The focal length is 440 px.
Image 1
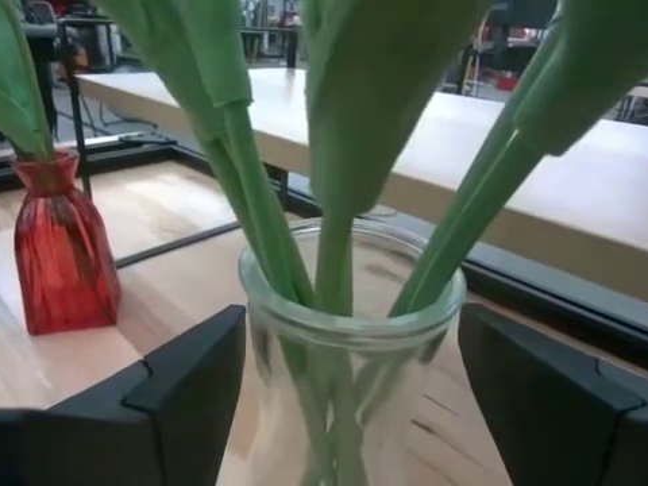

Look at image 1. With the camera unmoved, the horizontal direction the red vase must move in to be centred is right.
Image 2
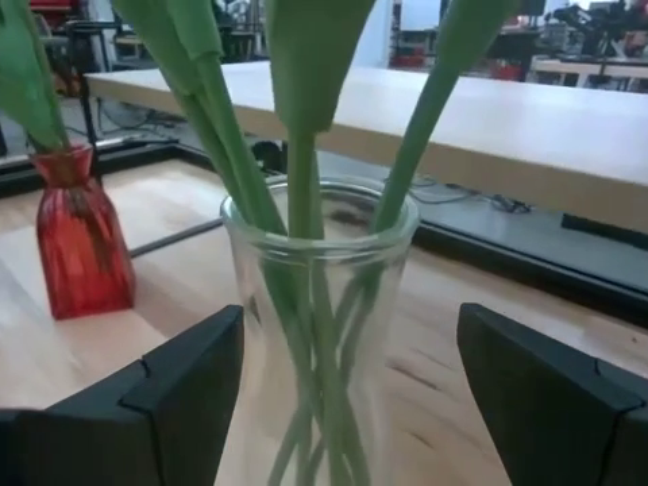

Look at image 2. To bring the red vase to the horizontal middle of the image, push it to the right.
